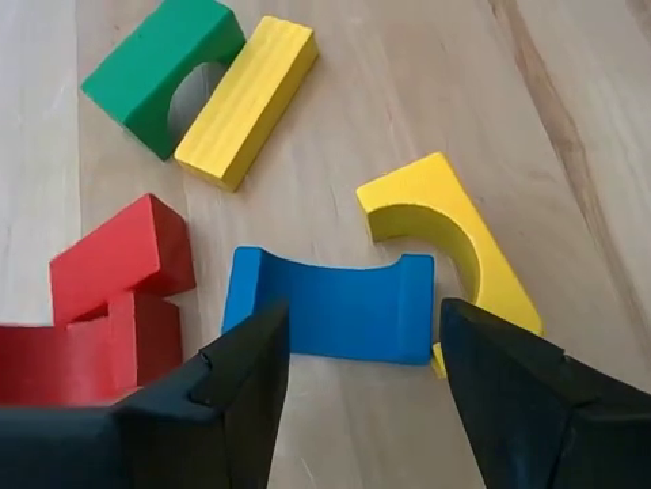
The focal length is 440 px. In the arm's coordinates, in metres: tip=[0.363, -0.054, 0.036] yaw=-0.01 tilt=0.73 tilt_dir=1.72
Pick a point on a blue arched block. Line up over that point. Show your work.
Blue arched block: at (335, 306)
Where the gripper would land: (371, 343)
Offset right in the picture ≈ -0.011 m
Offset up in the picture ≈ 0.012 m
Picture right, in the arm's axes = (cos(yaw), sin(yaw)) = (cos(-0.01), sin(-0.01)) = (1.000, -0.010)
Picture up, in the arm's axes = (-sin(yaw), cos(yaw)) = (0.010, 1.000)
Move = offset right × picture right + offset up × picture up = -0.011 × (1.000, -0.010) + 0.012 × (0.010, 1.000) = (-0.011, 0.012) m
Target = tip + move = (0.363, -0.054) + (-0.011, 0.012) = (0.352, -0.042) m
Distance to move = √((-0.011)² + 0.012²) = 0.016 m
Already lined up (within 0.02 m)? 0.016 < 0.02, so yes
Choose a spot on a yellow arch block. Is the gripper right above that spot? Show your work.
Yellow arch block: at (450, 232)
Where the gripper would land: (371, 343)
Offset right in the picture ≈ 0.026 m
Offset up in the picture ≈ 0.031 m
Picture right, in the arm's axes = (cos(yaw), sin(yaw)) = (cos(-0.01), sin(-0.01)) = (1.000, -0.010)
Picture up, in the arm's axes = (-sin(yaw), cos(yaw)) = (0.010, 1.000)
Move = offset right × picture right + offset up × picture up = 0.026 × (1.000, -0.010) + 0.031 × (0.010, 1.000) = (0.026, 0.031) m
Target = tip + move = (0.363, -0.054) + (0.026, 0.031) = (0.389, -0.023) m
Distance to move = √(0.026² + 0.031²) = 0.040 m
Lined up (within 0.02 m)? 0.040 ≥ 0.02, so no
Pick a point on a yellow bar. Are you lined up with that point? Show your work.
Yellow bar: at (248, 101)
Where the gripper would land: (371, 343)
Offset right in the picture ≈ -0.043 m
Offset up in the picture ≈ 0.094 m
Picture right, in the arm's axes = (cos(yaw), sin(yaw)) = (cos(-0.01), sin(-0.01)) = (1.000, -0.010)
Picture up, in the arm's axes = (-sin(yaw), cos(yaw)) = (0.010, 1.000)
Move = offset right × picture right + offset up × picture up = -0.043 × (1.000, -0.010) + 0.094 × (0.010, 1.000) = (-0.042, 0.094) m
Target = tip + move = (0.363, -0.054) + (-0.042, 0.094) = (0.321, 0.040) m
Distance to move = √((-0.042)² + 0.094²) = 0.103 m
Lined up (within 0.02 m)? 0.103 ≥ 0.02, so no
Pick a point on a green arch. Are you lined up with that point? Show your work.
Green arch: at (159, 68)
Where the gripper would land: (371, 343)
Offset right in the picture ≈ -0.073 m
Offset up in the picture ≈ 0.099 m
Picture right, in the arm's axes = (cos(yaw), sin(yaw)) = (cos(-0.01), sin(-0.01)) = (1.000, -0.010)
Picture up, in the arm's axes = (-sin(yaw), cos(yaw)) = (0.010, 1.000)
Move = offset right × picture right + offset up × picture up = -0.073 × (1.000, -0.010) + 0.099 × (0.010, 1.000) = (-0.072, 0.100) m
Target = tip + move = (0.363, -0.054) + (-0.072, 0.100) = (0.291, 0.046) m
Distance to move = √((-0.072)² + 0.100²) = 0.123 m
Lined up (within 0.02 m)? 0.123 ≥ 0.02, so no
